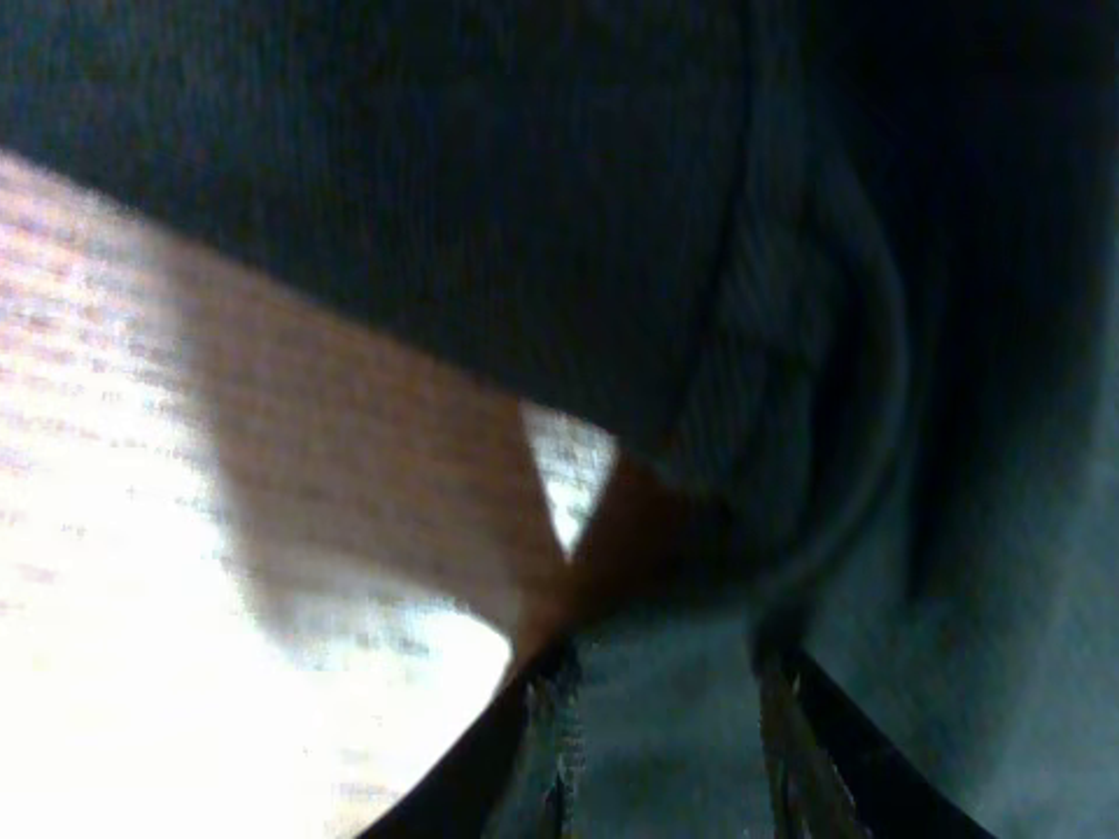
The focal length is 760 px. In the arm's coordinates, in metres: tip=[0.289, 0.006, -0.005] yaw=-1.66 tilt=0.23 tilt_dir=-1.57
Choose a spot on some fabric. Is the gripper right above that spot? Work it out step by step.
Fabric: at (1010, 362)
Where the gripper would land: (653, 651)
Offset right in the image ≈ 0.046 m
Offset up in the image ≈ 0.038 m
Image right, in the arm's axes = (cos(yaw), sin(yaw)) = (cos(-1.66), sin(-1.66)) = (-0.089, -0.996)
Image up, in the arm's axes = (-sin(yaw), cos(yaw)) = (0.996, -0.089)
Move = offset right × image right + offset up × image up = 0.046 × (-0.089, -0.996) + 0.038 × (0.996, -0.089) = (0.034, -0.049) m
Goal = tip + move = (0.289, 0.006) + (0.034, -0.049) = (0.323, -0.043) m
Distance to move = √(0.034² + (-0.049)²) = 0.060 m
Lined up (within 0.02 m)? 0.060 ≥ 0.02, so no
